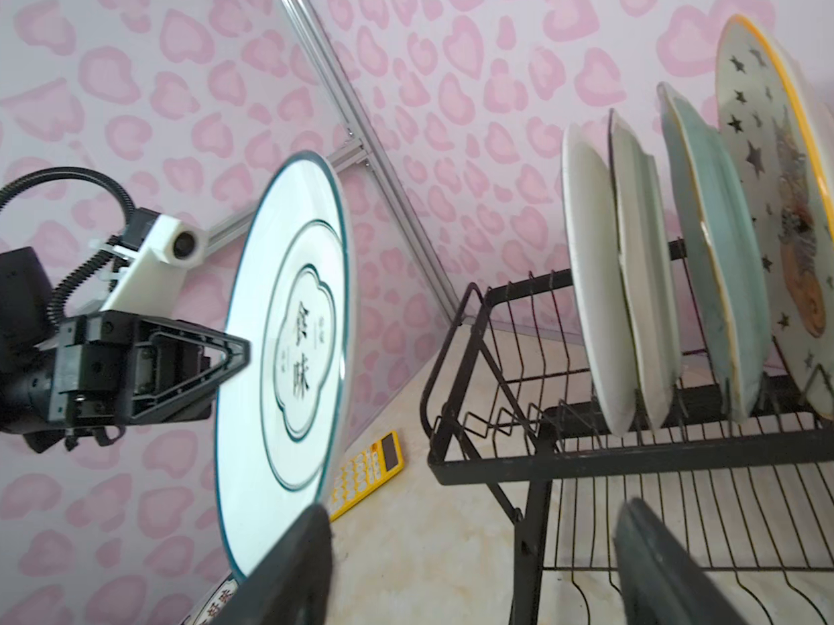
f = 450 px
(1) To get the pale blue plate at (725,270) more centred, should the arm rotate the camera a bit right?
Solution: Yes
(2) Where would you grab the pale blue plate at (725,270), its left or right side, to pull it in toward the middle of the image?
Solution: Left
